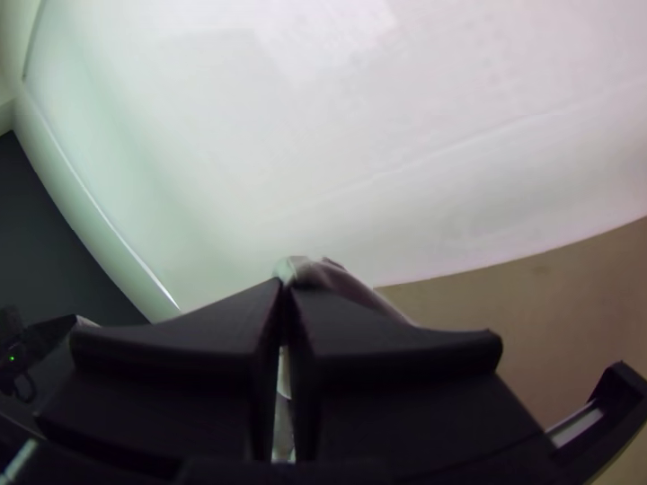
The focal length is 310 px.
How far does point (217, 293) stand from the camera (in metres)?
0.986

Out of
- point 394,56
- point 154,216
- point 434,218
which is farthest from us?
point 154,216

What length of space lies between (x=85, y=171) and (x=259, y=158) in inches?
31.65

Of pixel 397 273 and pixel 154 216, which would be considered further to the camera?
pixel 154 216

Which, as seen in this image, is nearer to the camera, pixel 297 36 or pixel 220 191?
pixel 297 36

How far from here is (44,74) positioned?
0.635 metres

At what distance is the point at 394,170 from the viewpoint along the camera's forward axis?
512mm

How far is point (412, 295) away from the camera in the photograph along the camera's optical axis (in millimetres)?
586

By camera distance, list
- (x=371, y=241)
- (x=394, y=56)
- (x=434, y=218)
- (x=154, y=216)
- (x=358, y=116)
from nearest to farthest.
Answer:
(x=394, y=56) < (x=358, y=116) < (x=434, y=218) < (x=371, y=241) < (x=154, y=216)

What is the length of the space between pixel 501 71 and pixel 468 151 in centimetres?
14.2

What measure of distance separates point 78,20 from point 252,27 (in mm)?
581

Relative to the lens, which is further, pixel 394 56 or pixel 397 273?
pixel 397 273

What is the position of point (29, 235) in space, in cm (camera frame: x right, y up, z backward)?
(-157.6, -2.7, -110.6)

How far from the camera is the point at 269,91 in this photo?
485mm

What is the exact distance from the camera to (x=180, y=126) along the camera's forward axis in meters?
0.596

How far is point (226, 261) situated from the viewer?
33.36 inches

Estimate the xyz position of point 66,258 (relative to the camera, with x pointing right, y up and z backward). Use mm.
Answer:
(-1411, -139, -1278)

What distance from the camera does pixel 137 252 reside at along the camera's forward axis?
3.461 ft

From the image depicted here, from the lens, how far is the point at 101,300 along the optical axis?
1.421m

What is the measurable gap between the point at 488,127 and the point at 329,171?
293 millimetres

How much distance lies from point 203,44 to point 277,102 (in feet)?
0.608

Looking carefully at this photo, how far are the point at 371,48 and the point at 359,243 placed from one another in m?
0.381

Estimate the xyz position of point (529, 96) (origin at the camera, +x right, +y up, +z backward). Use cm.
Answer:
(32.0, 20.2, -35.0)
